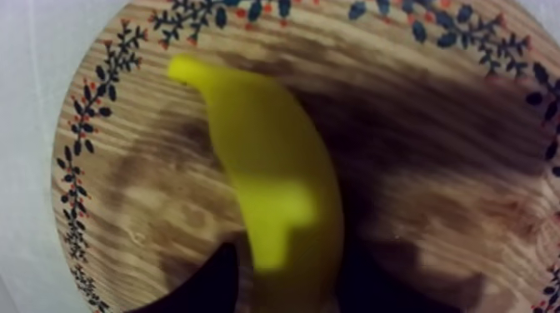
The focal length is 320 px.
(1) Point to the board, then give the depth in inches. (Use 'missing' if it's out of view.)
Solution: (133, 191), 7 inches
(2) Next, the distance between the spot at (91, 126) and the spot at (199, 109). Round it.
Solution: Roughly 3 inches.
